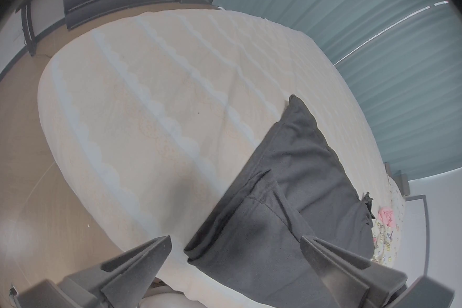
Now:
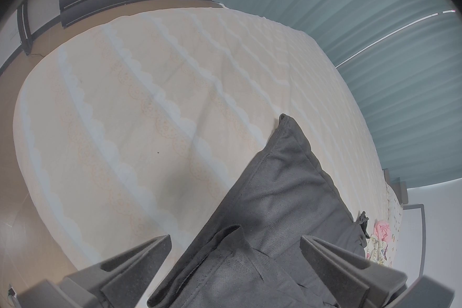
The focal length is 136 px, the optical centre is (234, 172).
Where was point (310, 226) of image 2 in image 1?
[322, 190]
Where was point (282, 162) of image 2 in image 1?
[295, 131]
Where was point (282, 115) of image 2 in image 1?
[291, 95]
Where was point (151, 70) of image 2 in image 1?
[185, 55]
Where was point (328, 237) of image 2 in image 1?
[338, 206]
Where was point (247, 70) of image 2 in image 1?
[259, 62]
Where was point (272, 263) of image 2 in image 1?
[296, 217]
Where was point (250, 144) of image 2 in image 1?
[268, 116]
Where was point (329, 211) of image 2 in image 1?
[337, 182]
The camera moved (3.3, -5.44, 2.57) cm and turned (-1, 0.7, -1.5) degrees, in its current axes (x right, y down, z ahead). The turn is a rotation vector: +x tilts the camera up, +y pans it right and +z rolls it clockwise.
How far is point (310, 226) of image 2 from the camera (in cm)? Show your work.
Match in image 1: (322, 190)
Lens distortion: too large to triangulate
Depth by eye ≈ 19.6 cm
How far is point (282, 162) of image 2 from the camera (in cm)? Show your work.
Match in image 1: (295, 131)
Lens distortion: too large to triangulate
Depth by eye ≈ 18.1 cm
